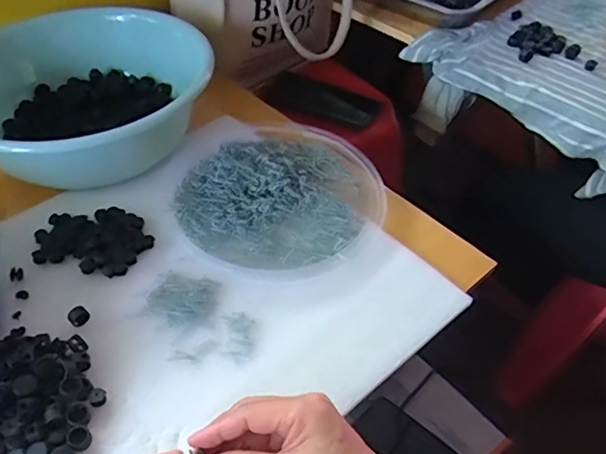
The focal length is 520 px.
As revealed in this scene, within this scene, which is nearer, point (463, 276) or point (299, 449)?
point (299, 449)

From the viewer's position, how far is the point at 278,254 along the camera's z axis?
53.4 cm

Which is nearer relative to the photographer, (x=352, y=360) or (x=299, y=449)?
(x=299, y=449)

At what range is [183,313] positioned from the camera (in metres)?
0.479

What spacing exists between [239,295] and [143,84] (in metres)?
0.367

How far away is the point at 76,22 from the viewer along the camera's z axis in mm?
662

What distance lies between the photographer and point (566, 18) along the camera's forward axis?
0.803 meters

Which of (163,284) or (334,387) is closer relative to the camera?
(334,387)

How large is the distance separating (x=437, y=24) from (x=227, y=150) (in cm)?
38.1

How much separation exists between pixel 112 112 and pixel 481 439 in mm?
669

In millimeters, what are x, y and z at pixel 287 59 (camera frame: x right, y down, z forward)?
(-25, -254, 803)

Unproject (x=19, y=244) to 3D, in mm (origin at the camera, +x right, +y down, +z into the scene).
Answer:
(-295, 18, 520)

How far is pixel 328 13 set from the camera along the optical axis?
838 millimetres

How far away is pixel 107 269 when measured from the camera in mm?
509

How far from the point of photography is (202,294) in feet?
1.618

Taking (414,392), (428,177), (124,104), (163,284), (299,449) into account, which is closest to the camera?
(299,449)

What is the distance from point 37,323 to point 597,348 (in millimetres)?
950

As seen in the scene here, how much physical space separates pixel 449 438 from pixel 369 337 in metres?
0.349

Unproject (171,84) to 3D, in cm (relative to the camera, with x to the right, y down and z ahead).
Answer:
(-18.1, -19.6, 71.3)

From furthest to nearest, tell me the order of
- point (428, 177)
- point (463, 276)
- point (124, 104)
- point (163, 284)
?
point (428, 177)
point (124, 104)
point (463, 276)
point (163, 284)

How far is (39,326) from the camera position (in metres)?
0.463

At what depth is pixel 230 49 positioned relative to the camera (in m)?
0.754

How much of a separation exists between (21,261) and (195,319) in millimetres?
195
